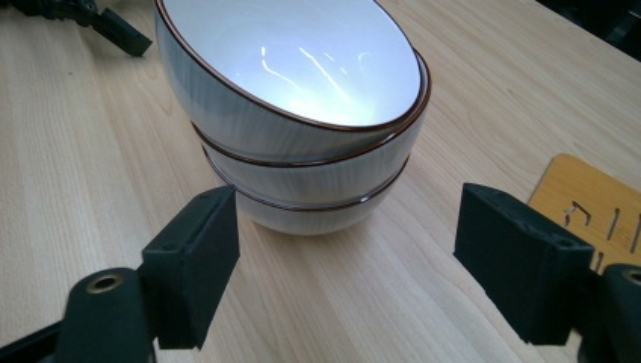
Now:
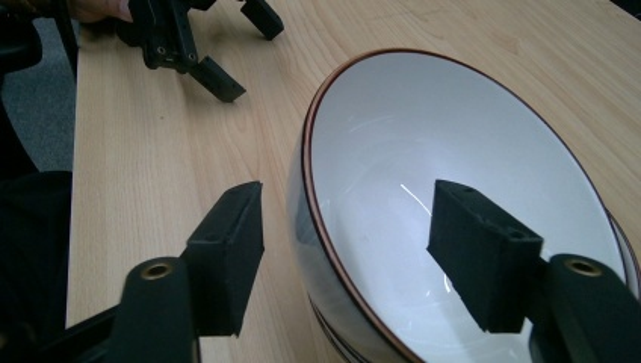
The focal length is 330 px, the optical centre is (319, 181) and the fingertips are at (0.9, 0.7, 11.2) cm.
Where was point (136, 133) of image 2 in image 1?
[44, 88]
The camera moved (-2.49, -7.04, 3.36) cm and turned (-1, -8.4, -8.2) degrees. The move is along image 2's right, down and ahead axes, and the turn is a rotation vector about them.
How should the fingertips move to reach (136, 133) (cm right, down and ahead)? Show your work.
In image 1: (44, 88)
Lens distortion: small
With the camera's turn undone = (44, 88) rotated by (1, 8.4, 8.2) degrees = (130, 60)
Parallax in y = 60 − 133 = -73 px
Pixels from centre = 60 − 181 = -121 px
Depth = (focal length × move down − pixels from centre × move ahead) / parallax = (330 × (-7.04) − (-121) × 3.36) / (-73) = (-2323.2 − (-406.56)) / (-73) = -1916.64 / (-73) = 26.3 cm
Right of the camera ≈ -14.8 cm
Down from the camera ≈ -3.8 cm
Offset = (right, down, depth) − fingertips = (-14.8, -3.8, 26.3) − (0.9, 0.7, 11.2) = (-15.7, -4.5, 15.1) cm
Between the fingers? no
